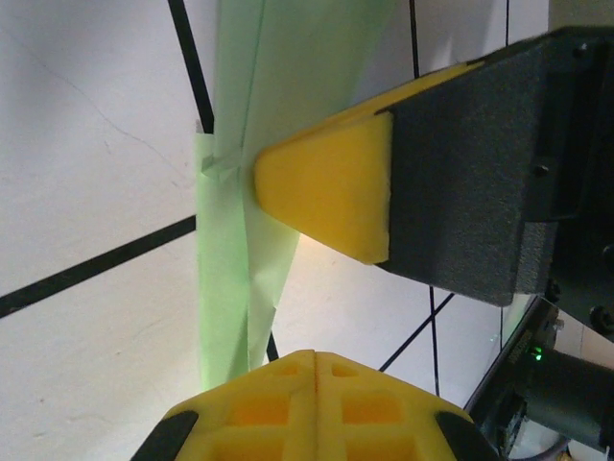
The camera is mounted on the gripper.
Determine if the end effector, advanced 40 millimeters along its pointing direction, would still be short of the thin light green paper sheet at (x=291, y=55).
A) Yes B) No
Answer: A) Yes
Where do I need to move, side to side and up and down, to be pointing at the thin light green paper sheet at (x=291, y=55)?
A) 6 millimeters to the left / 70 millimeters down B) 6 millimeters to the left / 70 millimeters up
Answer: B) 6 millimeters to the left / 70 millimeters up
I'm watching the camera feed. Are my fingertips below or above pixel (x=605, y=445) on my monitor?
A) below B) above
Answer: B) above
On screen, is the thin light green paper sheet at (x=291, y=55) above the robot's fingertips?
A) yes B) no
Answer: A) yes
